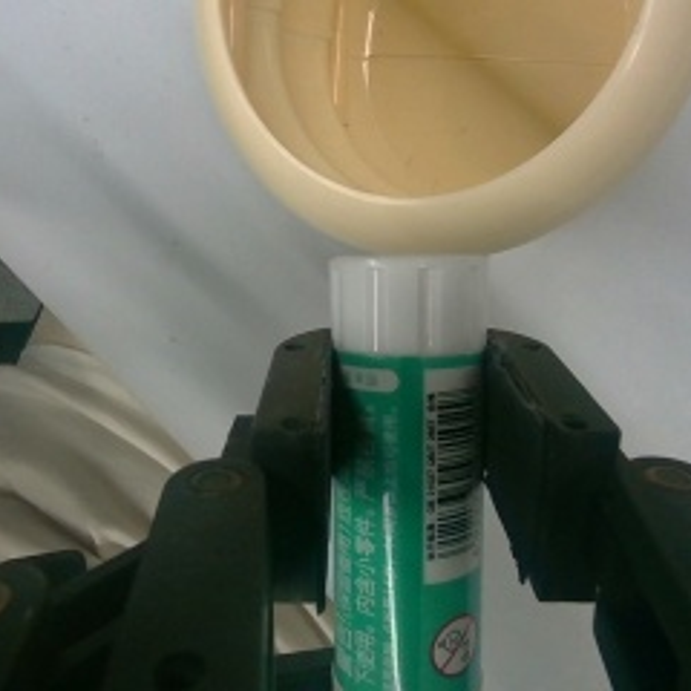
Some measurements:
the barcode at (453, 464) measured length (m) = 0.026
